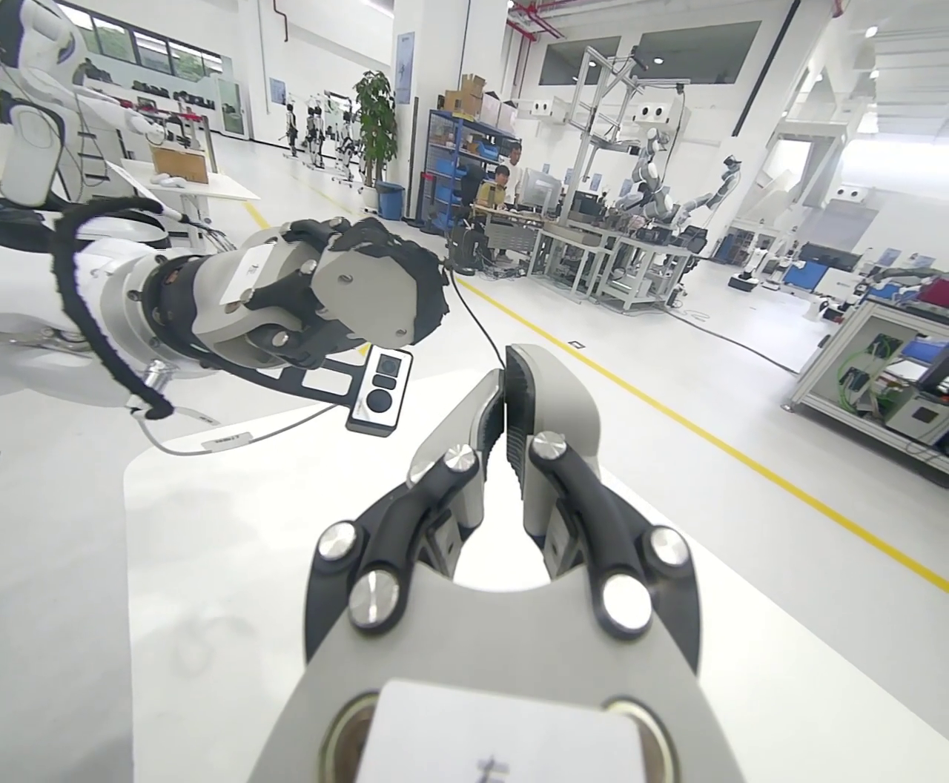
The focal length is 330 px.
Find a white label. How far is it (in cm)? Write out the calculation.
Position in the image: (430, 732)
Edges: (370, 731), (636, 731)
Apparent size = 636 − 370 = 266 px
Actual size ≈ 3.6 cm
Depth = focal length × actual size / apparent size = 330 × 3.6 / 266 = 4.5 cm
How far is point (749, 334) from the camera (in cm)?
430.4
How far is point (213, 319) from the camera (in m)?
0.158
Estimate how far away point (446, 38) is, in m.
4.030
